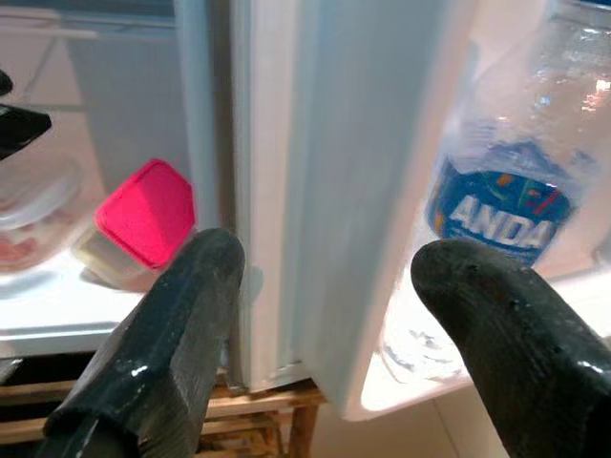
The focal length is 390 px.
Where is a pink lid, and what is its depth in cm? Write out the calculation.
Pixel: (145, 217)
Endpoints: (122, 247), (182, 178)
Apparent size = √((182 − 122)² + (247 − 178)²) = 91 px
True size ≈ 7.4 cm
Depth = focal length × true size ÷ apparent size = 390 × 7.4 ÷ 91 = 31.7 cm
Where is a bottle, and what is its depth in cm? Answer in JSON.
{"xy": [525, 161], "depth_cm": 15.6}
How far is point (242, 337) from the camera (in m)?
0.239
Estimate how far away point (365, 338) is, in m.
0.178
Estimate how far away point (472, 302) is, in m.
0.078
